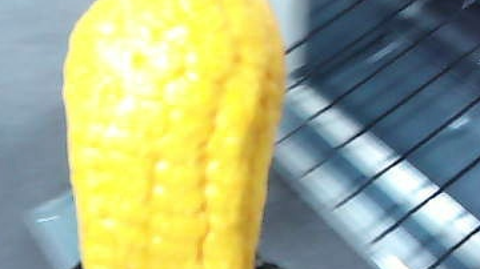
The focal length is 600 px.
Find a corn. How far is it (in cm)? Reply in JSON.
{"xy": [176, 61], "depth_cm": 8.7}
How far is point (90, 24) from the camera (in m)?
0.092
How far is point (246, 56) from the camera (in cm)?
9.1
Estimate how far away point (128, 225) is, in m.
0.094
